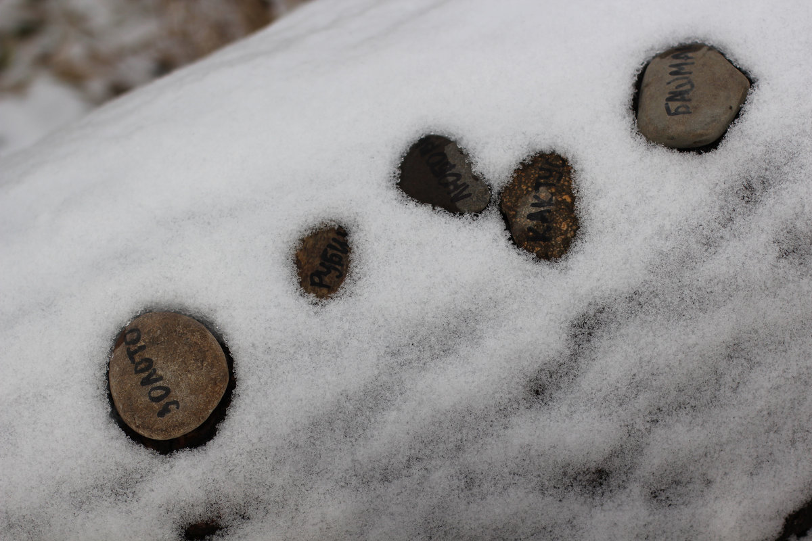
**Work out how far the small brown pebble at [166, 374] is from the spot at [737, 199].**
18.4 centimetres

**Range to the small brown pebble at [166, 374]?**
17.5 centimetres

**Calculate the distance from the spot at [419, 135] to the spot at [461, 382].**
8.0 centimetres

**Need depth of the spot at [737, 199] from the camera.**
18.2 centimetres

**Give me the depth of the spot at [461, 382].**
18.0 centimetres

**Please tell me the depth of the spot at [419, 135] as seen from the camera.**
19.0 centimetres

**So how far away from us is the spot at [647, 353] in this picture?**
18.0 centimetres

